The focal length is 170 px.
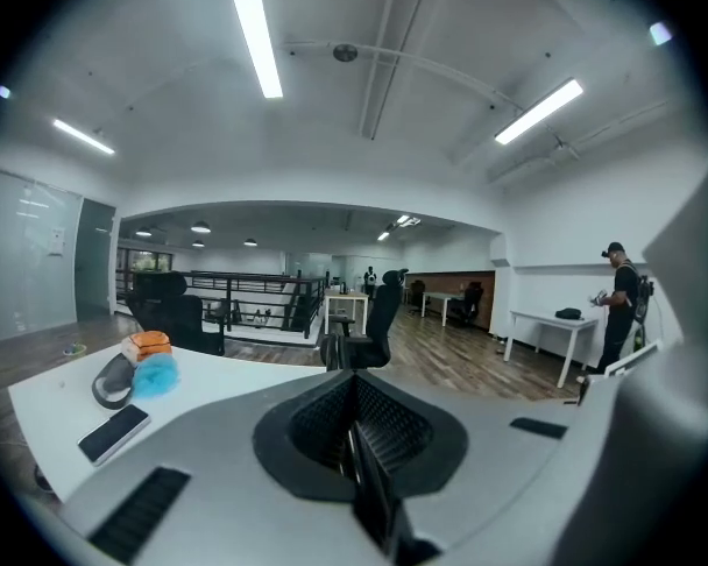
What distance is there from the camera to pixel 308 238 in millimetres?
4566

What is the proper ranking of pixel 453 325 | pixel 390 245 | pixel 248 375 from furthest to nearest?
pixel 390 245
pixel 453 325
pixel 248 375

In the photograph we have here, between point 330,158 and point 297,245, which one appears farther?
point 297,245

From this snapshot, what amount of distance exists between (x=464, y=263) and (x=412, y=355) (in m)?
3.172

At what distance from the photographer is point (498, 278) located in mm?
3073

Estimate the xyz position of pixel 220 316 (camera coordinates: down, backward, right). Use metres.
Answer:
(0.283, -1.263, -1.124)

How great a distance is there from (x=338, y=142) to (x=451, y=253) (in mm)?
4126

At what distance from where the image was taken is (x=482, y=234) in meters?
3.654

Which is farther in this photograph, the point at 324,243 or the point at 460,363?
the point at 324,243

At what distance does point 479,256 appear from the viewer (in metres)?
3.749

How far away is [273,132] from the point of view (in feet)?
7.514

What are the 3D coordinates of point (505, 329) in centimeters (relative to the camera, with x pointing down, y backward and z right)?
(90.9, -277.2, 298.2)

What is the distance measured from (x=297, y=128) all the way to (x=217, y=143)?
1.542 meters

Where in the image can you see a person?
(618, 309)

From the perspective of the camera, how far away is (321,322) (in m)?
3.625

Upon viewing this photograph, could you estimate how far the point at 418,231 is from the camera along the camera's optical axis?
5008 millimetres

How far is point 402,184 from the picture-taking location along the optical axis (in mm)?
2666

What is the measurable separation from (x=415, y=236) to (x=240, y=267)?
16.474ft
